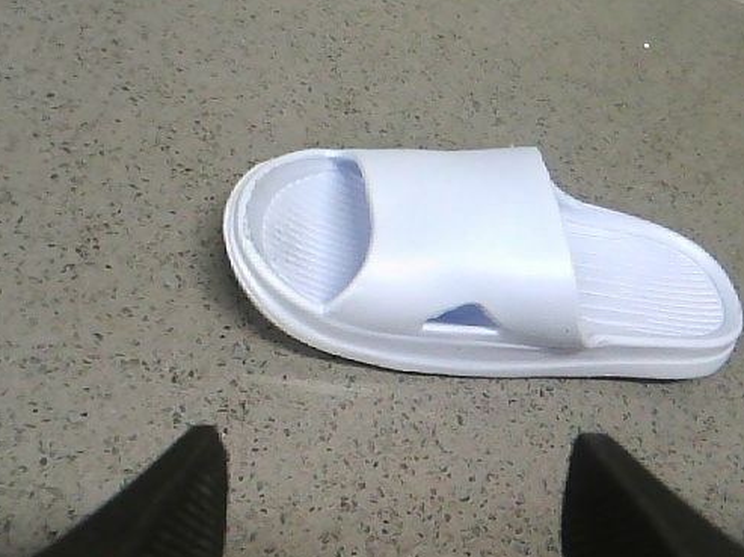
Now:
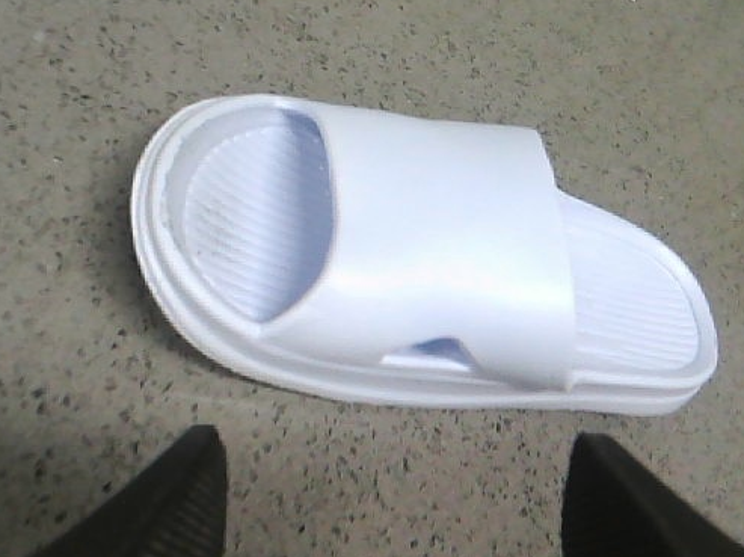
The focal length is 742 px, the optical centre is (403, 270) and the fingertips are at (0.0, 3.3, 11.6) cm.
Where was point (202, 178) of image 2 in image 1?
[274, 210]
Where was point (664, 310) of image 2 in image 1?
[688, 289]
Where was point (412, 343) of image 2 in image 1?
[444, 311]
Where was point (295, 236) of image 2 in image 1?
[346, 248]
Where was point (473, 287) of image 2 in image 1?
[487, 263]
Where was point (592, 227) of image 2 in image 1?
[611, 227]
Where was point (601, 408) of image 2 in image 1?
[637, 373]
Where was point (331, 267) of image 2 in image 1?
[371, 257]
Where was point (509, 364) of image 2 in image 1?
[526, 321]
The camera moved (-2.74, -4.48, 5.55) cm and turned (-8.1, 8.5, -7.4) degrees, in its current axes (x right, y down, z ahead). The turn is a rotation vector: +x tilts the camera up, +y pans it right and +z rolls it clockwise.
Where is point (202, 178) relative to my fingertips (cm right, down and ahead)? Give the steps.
Same point in image 1: (274, 210)
Lens distortion: small
With the camera's turn undone = (274, 210) rotated by (8.1, -8.5, 7.4) degrees = (169, 73)
Shift in y = 73 - 178 = -105 px
Pixels from centre = 73 - 270 = -197 px
Depth = (focal length * move down - pixels from centre * move ahead) / shift = (742 * (-4.48) - (-197) * 5.55) / (-105) = (-3324.16 - (-1093.35)) / (-105) = -2230.81 / (-105) = 21.2 cm
Right of the camera = (x - centre x) * depth / focal length = (202 - 403) * 21.2 / 742 = -5.7 cm
Down from the camera = (y - centre y) * depth / focal length = (178 - 270) * 21.2 / 742 = -2.6 cm
Offset = (right, down, depth) - fingertips = (-5.7, -2.6, 21.2) - (0.0, 3.3, 11.6) = (-5.7, -5.9, 9.6) cm
If I closed now, would that point be between the fingertips? no
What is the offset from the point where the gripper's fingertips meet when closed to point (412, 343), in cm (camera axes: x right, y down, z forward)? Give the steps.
Same point in image 1: (444, 311)
Lens distortion: small
With the camera's turn undone = (444, 311) rotated by (8.1, -8.5, 7.4) degrees = (335, 204)
Shift in y = 204 - 343 = -139 px
Pixels from centre = 204 - 270 = -66 px
Depth = (focal length * move down - pixels from centre * move ahead) / shift = (742 * (-4.48) - (-66) * 5.55) / (-139) = (-3324.16 - (-366.3)) / (-139) = -2957.86 / (-139) = 21.3 cm
Right of the camera = (x - centre x) * depth / focal length = (412 - 403) * 21.3 / 742 = 0.3 cm
Down from the camera = (y - centre y) * depth / focal length = (343 - 270) * 21.3 / 742 = 2.1 cm
Offset = (right, down, depth) - fingertips = (0.3, 2.1, 21.3) - (0.0, 3.3, 11.6) = (0.3, -1.2, 9.7) cm
If I closed now, would that point be between the fingertips? no
